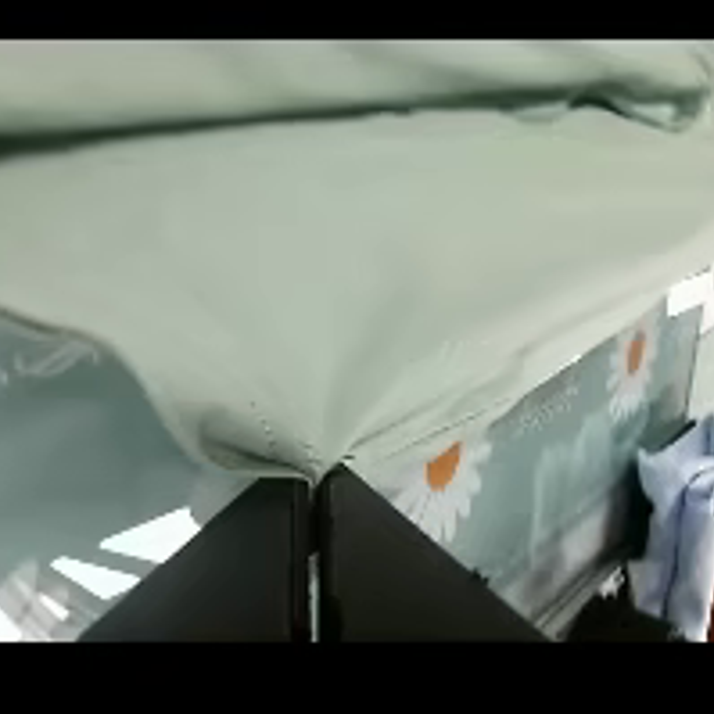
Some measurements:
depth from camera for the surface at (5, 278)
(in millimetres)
263
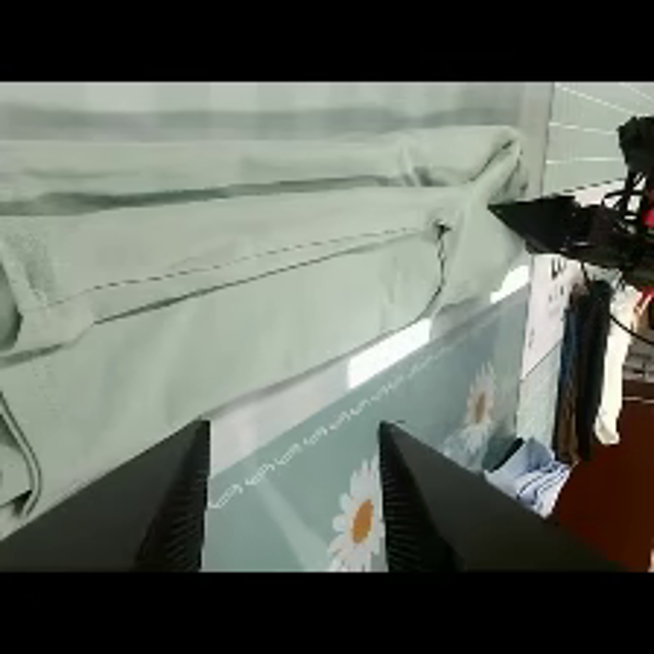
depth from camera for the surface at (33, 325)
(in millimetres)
280
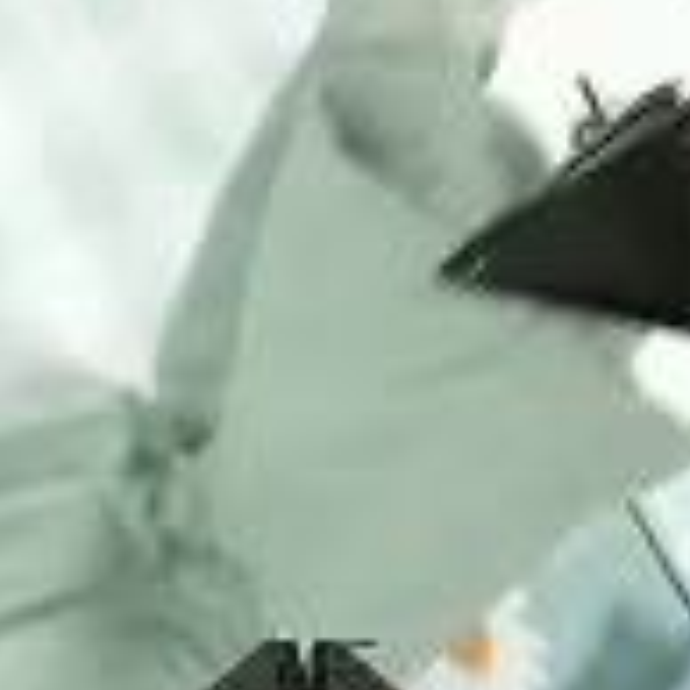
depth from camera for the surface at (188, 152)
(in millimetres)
781
